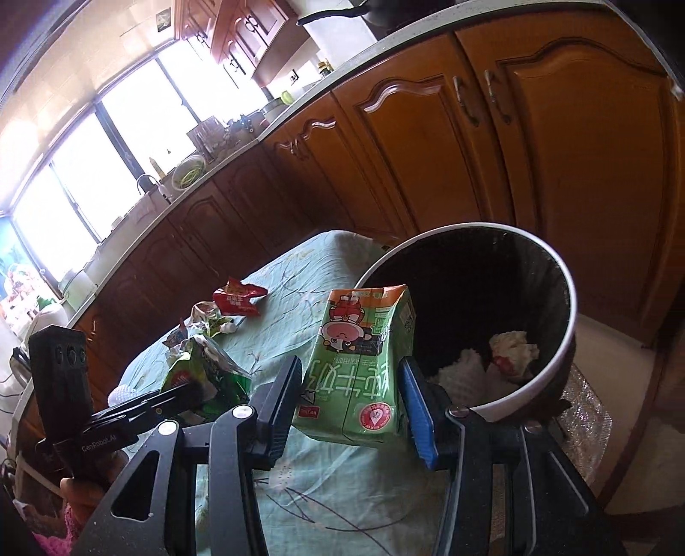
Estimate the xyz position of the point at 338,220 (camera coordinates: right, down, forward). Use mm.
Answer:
(-49, -379, 1321)

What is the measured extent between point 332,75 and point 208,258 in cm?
121.9

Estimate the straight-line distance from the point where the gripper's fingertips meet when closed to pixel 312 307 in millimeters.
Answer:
192

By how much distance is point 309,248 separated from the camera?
434 millimetres

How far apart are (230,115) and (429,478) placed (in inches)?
85.62

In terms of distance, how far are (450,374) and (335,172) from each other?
94.2cm

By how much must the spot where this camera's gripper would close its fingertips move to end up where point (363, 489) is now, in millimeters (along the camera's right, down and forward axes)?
(9, 97, 14)

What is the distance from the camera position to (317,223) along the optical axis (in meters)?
1.617

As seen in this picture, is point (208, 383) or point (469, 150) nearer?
point (208, 383)

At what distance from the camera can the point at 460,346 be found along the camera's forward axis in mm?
280

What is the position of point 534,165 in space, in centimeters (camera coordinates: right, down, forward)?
(35.5, -24.4, 36.3)

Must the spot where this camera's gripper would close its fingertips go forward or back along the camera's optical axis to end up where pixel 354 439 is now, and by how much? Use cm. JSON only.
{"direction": "back", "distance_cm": 2.9}

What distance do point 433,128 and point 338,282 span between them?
0.441 metres

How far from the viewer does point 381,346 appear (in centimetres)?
12.1

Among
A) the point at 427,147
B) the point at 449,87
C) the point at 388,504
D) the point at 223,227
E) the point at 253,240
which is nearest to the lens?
the point at 388,504

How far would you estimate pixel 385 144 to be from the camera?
2.142ft

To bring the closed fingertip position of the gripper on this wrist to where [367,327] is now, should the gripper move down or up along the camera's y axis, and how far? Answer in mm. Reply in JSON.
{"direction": "up", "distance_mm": 20}

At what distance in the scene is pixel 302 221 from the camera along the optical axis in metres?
1.616

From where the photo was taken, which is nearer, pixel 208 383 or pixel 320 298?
pixel 208 383

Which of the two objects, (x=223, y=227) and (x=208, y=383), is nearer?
(x=208, y=383)

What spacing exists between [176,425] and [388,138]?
0.745 metres

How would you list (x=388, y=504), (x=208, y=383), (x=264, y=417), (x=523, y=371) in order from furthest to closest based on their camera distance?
(x=523, y=371) → (x=208, y=383) → (x=388, y=504) → (x=264, y=417)

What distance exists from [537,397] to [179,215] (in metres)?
1.608

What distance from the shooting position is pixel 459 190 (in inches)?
22.72

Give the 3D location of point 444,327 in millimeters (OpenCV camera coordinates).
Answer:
(111, 39, 288)

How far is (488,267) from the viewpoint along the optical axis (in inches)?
9.76

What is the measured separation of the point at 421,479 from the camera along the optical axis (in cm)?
16.2
